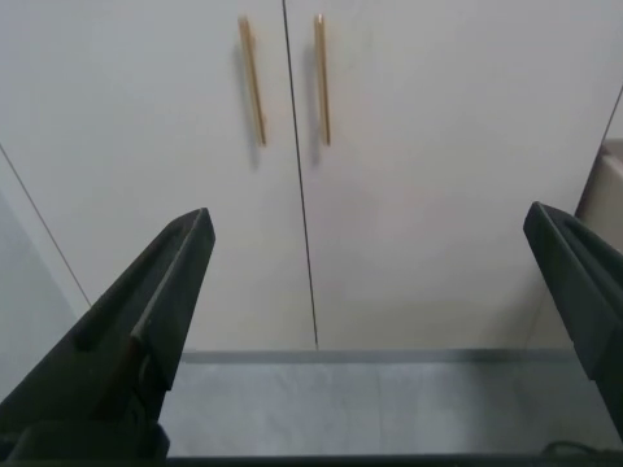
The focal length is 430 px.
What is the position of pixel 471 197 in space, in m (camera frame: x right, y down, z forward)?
(0.227, -0.051, 0.584)

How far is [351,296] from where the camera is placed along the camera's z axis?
0.711 meters

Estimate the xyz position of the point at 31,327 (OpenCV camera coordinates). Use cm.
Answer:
(-43.3, 14.6, 67.9)

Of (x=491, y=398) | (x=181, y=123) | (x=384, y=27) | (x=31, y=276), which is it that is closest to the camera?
(x=384, y=27)

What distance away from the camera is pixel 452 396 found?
0.806m

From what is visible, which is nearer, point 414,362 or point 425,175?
point 425,175

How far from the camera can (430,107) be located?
1.672ft

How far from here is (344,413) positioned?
31.62 inches

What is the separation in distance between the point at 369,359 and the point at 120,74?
0.679m

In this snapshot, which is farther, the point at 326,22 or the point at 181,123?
the point at 181,123

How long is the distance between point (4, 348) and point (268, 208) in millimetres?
434

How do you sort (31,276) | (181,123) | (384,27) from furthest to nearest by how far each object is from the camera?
(31,276)
(181,123)
(384,27)

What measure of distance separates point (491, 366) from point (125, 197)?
751 mm

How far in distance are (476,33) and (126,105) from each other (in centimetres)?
42.1

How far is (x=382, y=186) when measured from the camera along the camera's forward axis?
0.581 meters

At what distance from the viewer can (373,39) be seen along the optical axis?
46.9cm

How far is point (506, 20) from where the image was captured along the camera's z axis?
1.465 ft

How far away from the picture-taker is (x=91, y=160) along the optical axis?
0.581 meters

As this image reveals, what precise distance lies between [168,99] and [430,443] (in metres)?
0.701

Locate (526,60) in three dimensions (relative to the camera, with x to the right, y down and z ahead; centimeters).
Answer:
(24.8, -20.0, 47.0)

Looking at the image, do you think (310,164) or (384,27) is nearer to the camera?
(384,27)

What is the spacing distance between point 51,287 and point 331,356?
523 millimetres

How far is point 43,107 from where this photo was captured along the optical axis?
54.0cm
